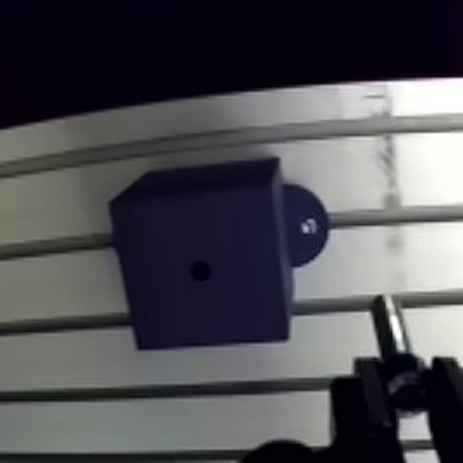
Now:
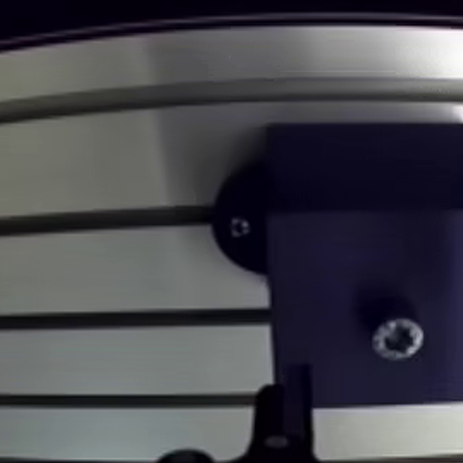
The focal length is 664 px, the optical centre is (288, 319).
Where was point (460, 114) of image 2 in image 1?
[275, 150]
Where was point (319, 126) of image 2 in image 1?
[178, 168]
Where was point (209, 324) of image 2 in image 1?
[126, 326]
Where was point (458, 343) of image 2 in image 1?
[250, 290]
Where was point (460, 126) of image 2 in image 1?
[274, 159]
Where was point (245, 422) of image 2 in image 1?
[163, 413]
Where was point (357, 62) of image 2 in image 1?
[199, 123]
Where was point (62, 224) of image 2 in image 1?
[25, 253]
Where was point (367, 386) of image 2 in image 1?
[194, 328]
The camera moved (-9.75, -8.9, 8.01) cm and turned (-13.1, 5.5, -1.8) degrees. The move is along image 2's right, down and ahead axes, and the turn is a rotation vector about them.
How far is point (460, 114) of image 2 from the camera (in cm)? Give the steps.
Same point in image 1: (275, 150)
Lens distortion: too large to triangulate
Estimated depth ≈ 23.1 cm
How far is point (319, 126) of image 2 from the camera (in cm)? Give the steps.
Same point in image 1: (178, 168)
Lens distortion: too large to triangulate
Estimated depth ≈ 23.0 cm
